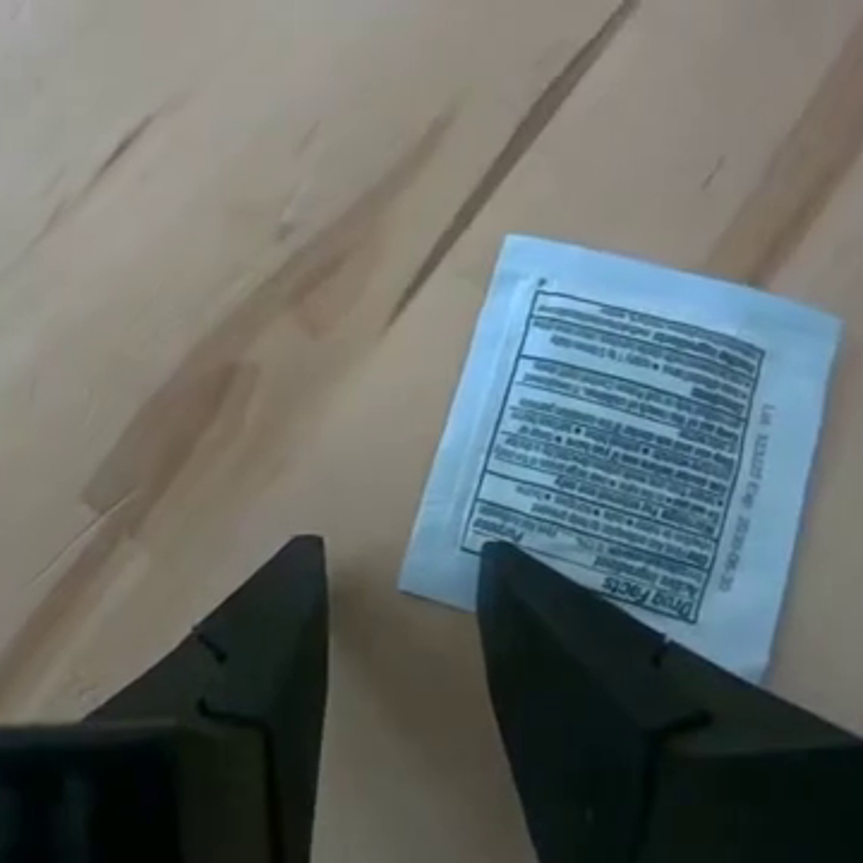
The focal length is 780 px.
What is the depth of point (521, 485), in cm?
11.2
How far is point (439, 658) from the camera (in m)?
0.108
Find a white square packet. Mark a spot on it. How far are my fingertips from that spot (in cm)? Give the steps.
Where the fingertips would meet: at (412, 574), depth ≈ 11.0 cm
White square packet: at (624, 459), depth ≈ 11.1 cm
Forward = object depth - fingertip depth = 11.1 - 11.0 = 0.1 cm
Right of the fingertips ≈ 3.1 cm
Down from the fingertips ≈ -1.6 cm
Distance = √(forward² + right² + down²) = √(0.1² + 3.1² + (-1.6)²) = 3.5 cm
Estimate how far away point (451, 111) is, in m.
0.128
